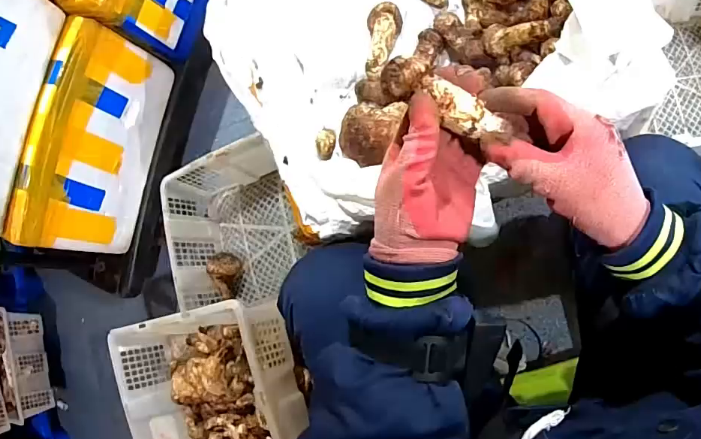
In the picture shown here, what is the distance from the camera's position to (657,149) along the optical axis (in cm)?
35.8

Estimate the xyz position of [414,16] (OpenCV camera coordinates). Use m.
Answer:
(0.083, -0.284, 0.599)

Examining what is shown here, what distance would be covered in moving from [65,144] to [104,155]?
0.107 meters

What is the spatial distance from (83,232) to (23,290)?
740 millimetres

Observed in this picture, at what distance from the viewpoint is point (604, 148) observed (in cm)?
26.0

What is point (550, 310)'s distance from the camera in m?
0.817

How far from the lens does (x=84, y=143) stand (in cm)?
78.3

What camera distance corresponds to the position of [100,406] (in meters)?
1.198

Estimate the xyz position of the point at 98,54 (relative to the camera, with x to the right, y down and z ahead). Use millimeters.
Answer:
(-495, -310, 756)

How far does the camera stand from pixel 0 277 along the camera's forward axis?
1.216m

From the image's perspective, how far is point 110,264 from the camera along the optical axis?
931 millimetres

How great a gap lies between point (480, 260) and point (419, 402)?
23.33 inches

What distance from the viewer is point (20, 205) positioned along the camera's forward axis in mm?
668

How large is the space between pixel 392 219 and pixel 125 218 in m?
0.786

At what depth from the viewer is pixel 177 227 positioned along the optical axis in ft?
3.208

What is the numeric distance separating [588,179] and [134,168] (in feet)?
2.952

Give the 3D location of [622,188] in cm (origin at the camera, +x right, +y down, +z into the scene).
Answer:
(17.4, -2.0, 26.1)

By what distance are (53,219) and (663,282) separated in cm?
90.7
